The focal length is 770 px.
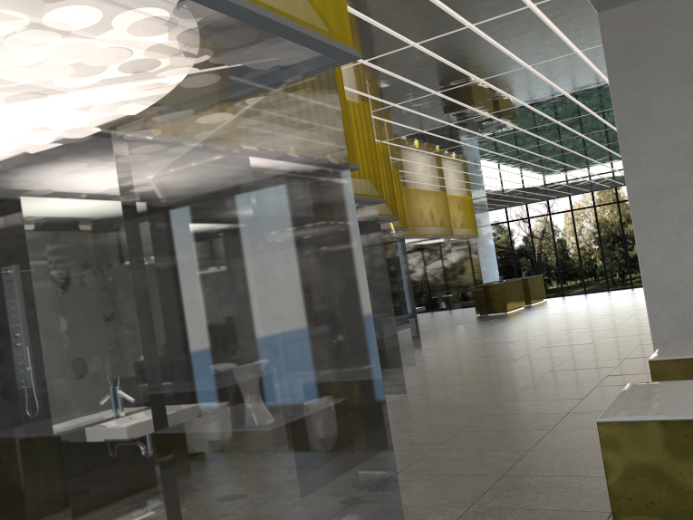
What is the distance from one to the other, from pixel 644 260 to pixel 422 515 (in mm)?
5244

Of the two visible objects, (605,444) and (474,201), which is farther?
(474,201)

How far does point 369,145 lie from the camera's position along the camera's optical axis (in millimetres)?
15912

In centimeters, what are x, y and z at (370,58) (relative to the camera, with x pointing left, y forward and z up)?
(-34, 1310, 327)

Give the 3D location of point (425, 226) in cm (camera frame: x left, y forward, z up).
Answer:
(-302, 3277, 131)

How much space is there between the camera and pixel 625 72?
11169 millimetres

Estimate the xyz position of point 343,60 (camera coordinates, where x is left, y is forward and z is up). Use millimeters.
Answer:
(35, 5738, 1432)

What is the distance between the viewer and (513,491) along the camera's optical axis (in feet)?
26.8

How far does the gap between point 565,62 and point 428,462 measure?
30.7 ft

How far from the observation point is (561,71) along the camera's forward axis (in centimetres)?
1671

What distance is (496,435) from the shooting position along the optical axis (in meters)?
11.0

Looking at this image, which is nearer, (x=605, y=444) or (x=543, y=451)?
(x=605, y=444)

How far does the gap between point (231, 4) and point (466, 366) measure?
1621cm

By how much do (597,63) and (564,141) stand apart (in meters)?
10.3

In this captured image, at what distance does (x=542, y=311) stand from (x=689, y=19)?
2829cm

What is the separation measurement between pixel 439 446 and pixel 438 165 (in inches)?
688

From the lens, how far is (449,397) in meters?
14.9

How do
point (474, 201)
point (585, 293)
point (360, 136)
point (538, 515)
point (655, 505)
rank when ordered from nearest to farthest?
1. point (655, 505)
2. point (538, 515)
3. point (360, 136)
4. point (474, 201)
5. point (585, 293)

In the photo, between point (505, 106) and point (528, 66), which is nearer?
point (528, 66)

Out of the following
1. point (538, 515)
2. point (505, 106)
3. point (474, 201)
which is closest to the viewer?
point (538, 515)

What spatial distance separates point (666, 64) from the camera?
1098cm

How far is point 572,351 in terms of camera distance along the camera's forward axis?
66.4 ft

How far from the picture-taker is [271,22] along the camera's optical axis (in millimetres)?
4657
